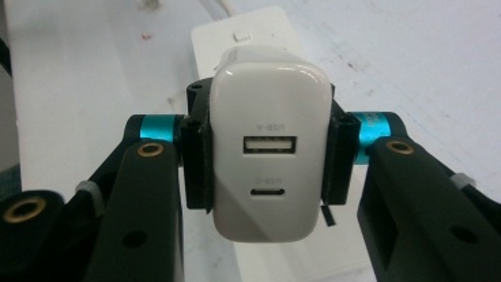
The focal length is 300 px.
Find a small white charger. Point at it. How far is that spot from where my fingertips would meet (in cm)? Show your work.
Where the fingertips would meet: at (257, 135), depth ≈ 11.2 cm
Small white charger: at (270, 160), depth ≈ 6.4 cm
Forward = object depth - fingertip depth = 6.4 - 11.2 = -4.8 cm
Right of the fingertips ≈ -0.1 cm
Down from the fingertips ≈ 0.2 cm
Total distance = sqrt(forward^2 + right^2 + down^2) = sqrt((-4.8)^2 + (-0.1)^2 + 0.2^2) = 4.8 cm
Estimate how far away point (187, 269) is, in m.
0.195
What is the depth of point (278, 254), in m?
0.165
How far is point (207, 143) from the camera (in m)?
0.064
